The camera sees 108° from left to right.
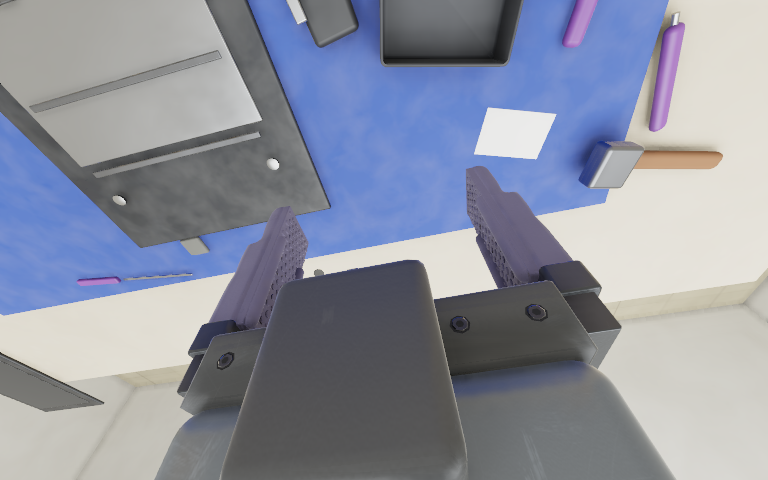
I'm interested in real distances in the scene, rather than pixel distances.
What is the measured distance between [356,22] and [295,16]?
59 millimetres

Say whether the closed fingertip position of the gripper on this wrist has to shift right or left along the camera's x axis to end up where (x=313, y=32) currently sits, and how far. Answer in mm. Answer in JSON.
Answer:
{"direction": "left", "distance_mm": 70}

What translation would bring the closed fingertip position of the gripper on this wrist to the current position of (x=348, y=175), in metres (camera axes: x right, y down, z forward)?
(-0.049, -0.075, 0.246)

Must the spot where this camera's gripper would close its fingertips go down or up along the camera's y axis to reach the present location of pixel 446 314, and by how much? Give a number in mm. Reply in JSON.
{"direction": "down", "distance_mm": 36}

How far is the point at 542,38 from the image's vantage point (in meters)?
0.306

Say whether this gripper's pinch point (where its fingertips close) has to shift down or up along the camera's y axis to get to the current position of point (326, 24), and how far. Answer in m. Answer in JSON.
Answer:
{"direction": "up", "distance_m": 0.199}

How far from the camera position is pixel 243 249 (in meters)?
0.486

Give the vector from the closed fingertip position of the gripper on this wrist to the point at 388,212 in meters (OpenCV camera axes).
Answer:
(0.009, -0.026, 0.287)

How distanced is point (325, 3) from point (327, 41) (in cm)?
3.0

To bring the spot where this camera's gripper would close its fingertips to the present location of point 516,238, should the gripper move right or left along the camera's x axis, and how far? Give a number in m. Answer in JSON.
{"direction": "right", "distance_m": 0.049}

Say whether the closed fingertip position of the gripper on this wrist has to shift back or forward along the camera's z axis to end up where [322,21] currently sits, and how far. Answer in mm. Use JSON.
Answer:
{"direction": "forward", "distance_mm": 122}

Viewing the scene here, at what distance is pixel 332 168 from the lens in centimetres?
39.6

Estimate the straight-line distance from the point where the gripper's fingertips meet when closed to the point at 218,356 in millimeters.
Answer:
105

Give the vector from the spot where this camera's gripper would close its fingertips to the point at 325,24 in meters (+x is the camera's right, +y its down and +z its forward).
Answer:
(-0.057, -0.199, 0.123)

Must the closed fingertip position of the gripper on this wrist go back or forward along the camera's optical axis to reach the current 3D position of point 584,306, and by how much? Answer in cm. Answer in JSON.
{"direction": "back", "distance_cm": 8.3}

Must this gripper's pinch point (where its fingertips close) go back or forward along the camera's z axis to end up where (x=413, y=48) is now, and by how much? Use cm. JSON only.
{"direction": "forward", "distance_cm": 15.0}

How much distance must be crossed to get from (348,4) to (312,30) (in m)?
0.043

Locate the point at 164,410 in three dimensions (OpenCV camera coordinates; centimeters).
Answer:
(-170.6, 132.5, 217.3)

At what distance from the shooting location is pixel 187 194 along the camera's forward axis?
0.408 m

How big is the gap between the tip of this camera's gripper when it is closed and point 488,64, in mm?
229
